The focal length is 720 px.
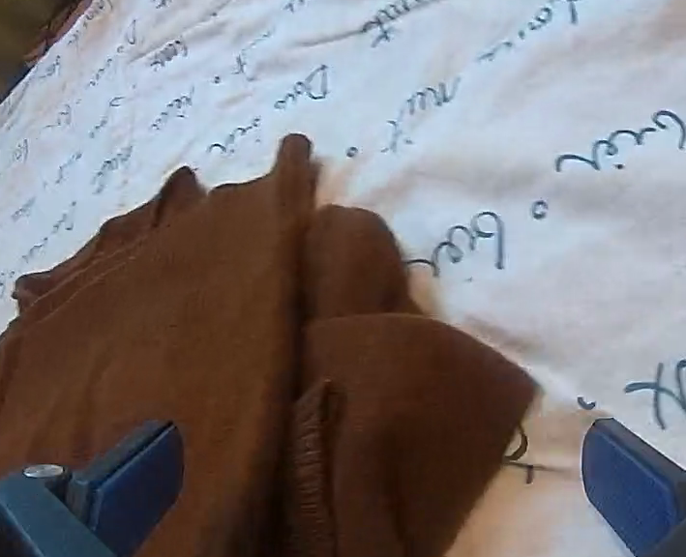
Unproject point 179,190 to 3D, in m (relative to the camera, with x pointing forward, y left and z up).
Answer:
(0.337, 0.078, 0.041)

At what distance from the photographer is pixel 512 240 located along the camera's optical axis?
0.619 feet

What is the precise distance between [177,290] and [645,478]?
18.9 cm

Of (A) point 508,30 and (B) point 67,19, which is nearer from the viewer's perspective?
(A) point 508,30

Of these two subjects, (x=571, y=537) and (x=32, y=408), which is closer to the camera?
(x=571, y=537)

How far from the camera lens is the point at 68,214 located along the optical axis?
46.9cm

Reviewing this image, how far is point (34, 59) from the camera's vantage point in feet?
3.51

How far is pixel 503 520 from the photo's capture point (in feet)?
0.50

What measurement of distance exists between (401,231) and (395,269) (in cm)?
1.7

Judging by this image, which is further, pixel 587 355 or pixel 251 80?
pixel 251 80

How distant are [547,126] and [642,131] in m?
0.03

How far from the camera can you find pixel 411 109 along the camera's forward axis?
248 mm

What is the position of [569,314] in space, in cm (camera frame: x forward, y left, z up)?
(16.5, -5.3, -0.9)

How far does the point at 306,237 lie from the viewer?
227 mm

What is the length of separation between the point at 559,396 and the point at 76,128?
47.4cm

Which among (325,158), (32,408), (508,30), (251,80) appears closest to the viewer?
(508,30)

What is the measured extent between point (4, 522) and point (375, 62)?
0.795 feet

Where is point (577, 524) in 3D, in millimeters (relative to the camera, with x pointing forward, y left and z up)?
(139, -48, -52)

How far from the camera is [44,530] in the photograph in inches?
3.01

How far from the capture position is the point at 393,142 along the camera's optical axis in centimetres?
25.0

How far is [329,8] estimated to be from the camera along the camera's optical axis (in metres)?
0.33

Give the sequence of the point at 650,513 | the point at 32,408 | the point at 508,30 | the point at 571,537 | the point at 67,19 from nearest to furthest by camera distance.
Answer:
the point at 650,513, the point at 571,537, the point at 508,30, the point at 32,408, the point at 67,19

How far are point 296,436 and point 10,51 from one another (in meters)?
1.13
